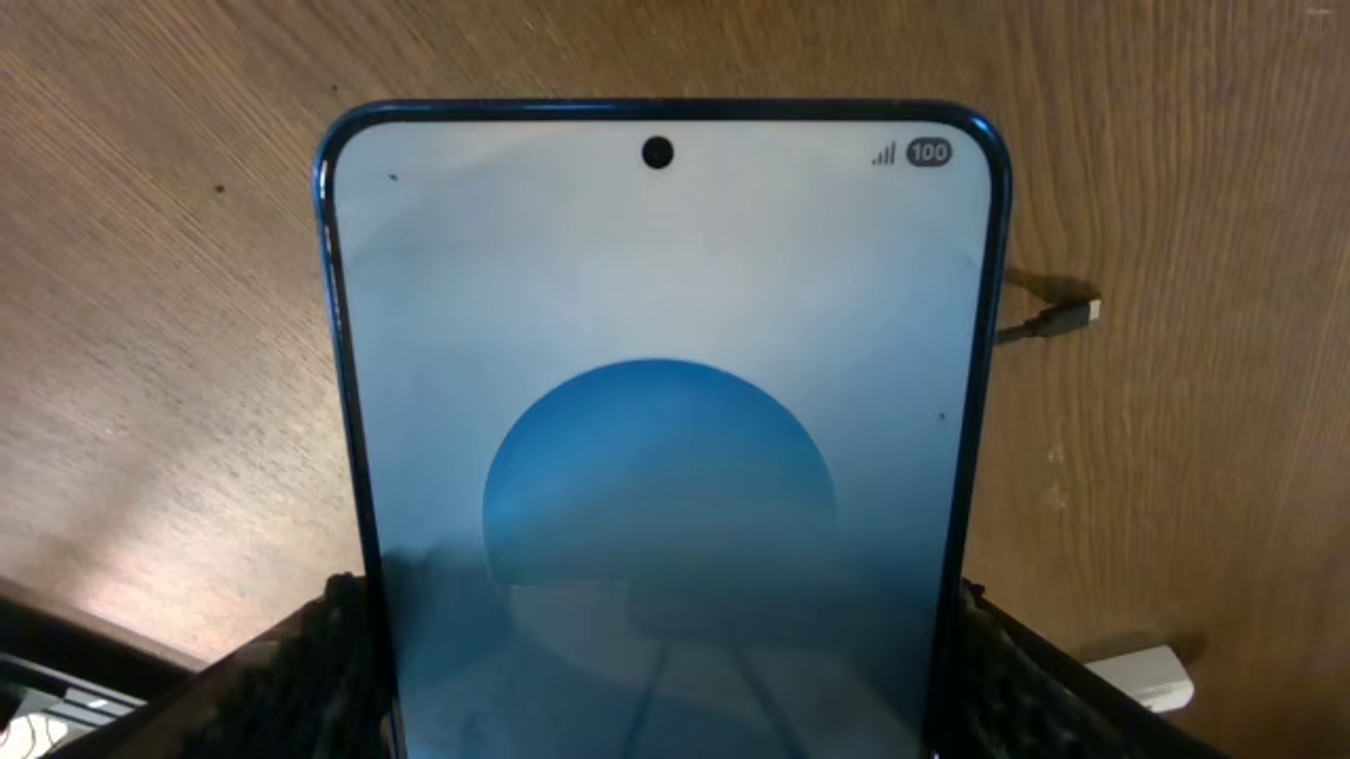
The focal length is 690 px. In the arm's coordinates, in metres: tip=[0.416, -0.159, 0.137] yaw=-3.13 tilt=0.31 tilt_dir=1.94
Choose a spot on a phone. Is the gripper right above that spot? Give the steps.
Phone: pixel (663, 287)
Where the gripper would land: (669, 623)
Offset right in the image ≈ 0.001 m
Offset up in the image ≈ 0.046 m
Image right, in the arm's axes = (cos(yaw), sin(yaw)) = (cos(-3.13), sin(-3.13)) = (-1.000, -0.012)
Image up, in the arm's axes = (-sin(yaw), cos(yaw)) = (0.012, -1.000)
Move = offset right × image right + offset up × image up = 0.001 × (-1.000, -0.012) + 0.046 × (0.012, -1.000) = (0.000, -0.046) m
New position = tip + move = (0.416, -0.159) + (0.000, -0.046) = (0.416, -0.205) m
Length of the move = √(0.000² + (-0.046)²) = 0.046 m
Lined up (within 0.02 m)? 0.046 ≥ 0.02, so no
